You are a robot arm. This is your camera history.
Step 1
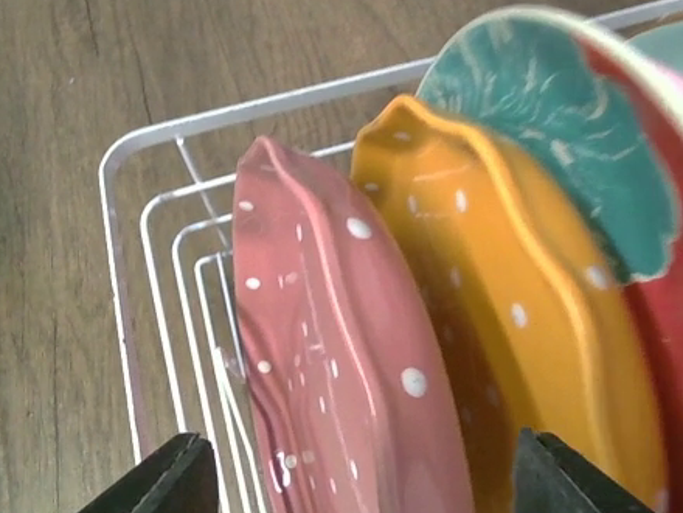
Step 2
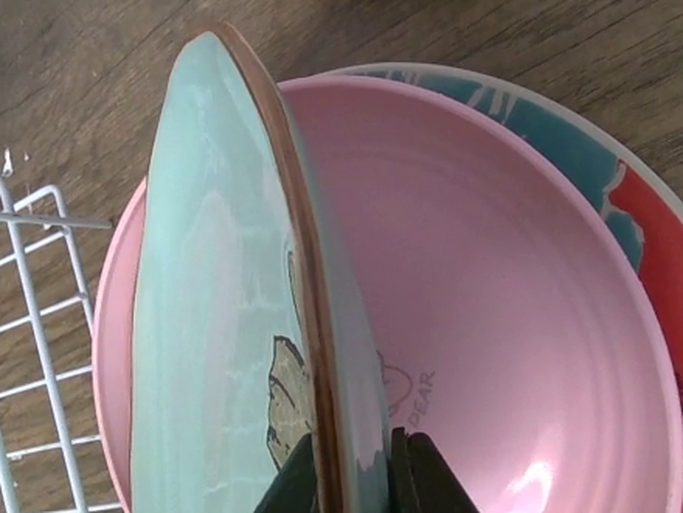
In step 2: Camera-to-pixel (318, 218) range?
8.5 cm
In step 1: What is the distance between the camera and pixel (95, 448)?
31.4 cm
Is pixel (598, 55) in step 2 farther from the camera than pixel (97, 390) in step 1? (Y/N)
N
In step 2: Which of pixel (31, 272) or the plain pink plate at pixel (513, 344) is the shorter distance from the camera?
the plain pink plate at pixel (513, 344)
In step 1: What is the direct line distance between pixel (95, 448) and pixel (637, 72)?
30.0 cm
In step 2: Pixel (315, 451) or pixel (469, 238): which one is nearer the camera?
pixel (315, 451)
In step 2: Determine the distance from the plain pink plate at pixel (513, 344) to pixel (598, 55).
8.9 cm
